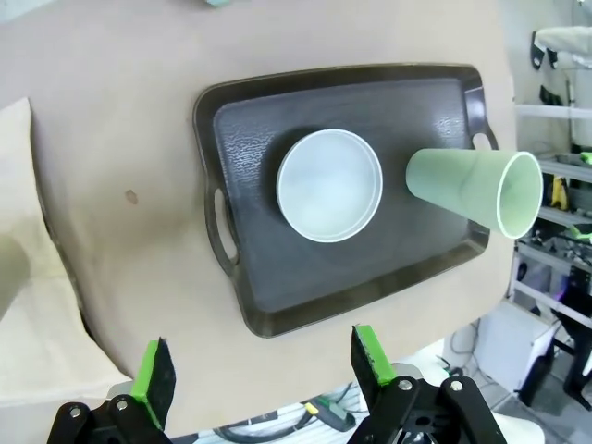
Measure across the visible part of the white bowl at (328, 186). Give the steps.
True size ~ 11.4 cm
Edges: (329, 129), (329, 242)
Size in pixels = 242 - 129 = 113 px
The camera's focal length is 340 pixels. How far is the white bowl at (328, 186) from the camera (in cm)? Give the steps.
Depth = focal length * true size / size in pixels = 340 * 11.4 / 113 = 34.3 cm
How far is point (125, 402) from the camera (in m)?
0.088
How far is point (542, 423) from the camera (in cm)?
211.6
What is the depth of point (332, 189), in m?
0.375
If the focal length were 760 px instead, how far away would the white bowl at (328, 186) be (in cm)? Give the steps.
Depth = focal length * true size / size in pixels = 760 * 11.4 / 113 = 76.7 cm
